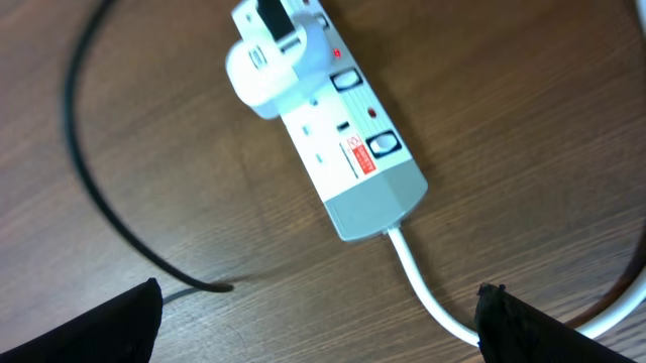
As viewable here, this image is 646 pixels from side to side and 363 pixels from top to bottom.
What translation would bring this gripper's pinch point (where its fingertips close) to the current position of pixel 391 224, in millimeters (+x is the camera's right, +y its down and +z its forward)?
(44, -8, 106)

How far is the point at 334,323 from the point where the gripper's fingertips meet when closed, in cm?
14.2

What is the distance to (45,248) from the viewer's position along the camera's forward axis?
292 mm

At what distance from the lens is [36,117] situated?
327 mm

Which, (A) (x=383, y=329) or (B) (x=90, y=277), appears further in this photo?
(B) (x=90, y=277)

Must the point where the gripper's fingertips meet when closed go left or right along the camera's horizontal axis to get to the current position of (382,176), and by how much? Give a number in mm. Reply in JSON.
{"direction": "right", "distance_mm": 39}

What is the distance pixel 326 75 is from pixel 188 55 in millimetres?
150

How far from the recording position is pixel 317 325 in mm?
224

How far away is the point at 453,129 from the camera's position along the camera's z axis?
0.226m

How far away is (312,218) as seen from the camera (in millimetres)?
239

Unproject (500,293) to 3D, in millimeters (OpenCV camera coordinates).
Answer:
(47, 30, 85)

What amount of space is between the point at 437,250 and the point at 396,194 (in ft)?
0.161

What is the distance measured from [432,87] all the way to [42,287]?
0.365 meters

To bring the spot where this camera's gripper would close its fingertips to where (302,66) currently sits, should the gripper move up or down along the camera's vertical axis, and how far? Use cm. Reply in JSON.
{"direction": "up", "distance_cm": 10.6}

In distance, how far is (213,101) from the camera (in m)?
0.279

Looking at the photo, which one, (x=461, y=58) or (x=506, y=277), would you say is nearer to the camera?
(x=506, y=277)

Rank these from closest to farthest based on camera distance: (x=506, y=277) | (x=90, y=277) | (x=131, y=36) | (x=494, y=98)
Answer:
(x=506, y=277) → (x=494, y=98) → (x=90, y=277) → (x=131, y=36)

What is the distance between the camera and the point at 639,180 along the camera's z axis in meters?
0.195

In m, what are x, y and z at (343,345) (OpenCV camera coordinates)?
(0.016, 0.110, 0.218)

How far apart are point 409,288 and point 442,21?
19.5 centimetres

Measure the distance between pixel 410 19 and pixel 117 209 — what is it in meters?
0.288

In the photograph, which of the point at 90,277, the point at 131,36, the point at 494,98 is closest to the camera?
the point at 494,98

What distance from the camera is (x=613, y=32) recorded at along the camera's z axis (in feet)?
0.700

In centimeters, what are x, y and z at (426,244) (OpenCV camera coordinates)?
(7.0, 4.2, 21.6)

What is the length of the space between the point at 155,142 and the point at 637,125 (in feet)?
1.147

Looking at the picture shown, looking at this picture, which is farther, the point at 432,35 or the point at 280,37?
the point at 432,35

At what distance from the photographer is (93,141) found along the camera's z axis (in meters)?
0.303
